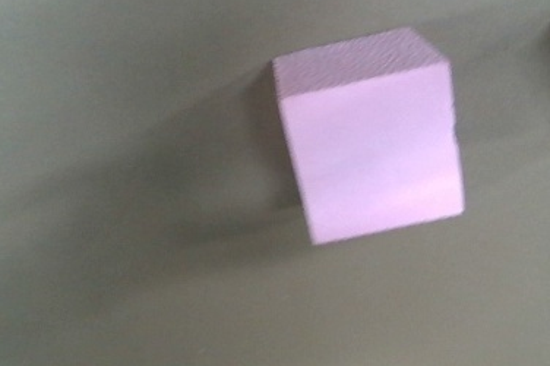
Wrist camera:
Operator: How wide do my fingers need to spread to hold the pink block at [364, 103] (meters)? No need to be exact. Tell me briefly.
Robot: The true width of the pink block at [364, 103] is 0.06 meters.
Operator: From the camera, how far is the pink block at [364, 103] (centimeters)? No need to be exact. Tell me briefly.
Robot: From where the picture was taken, the pink block at [364, 103] is about 20 centimeters away.
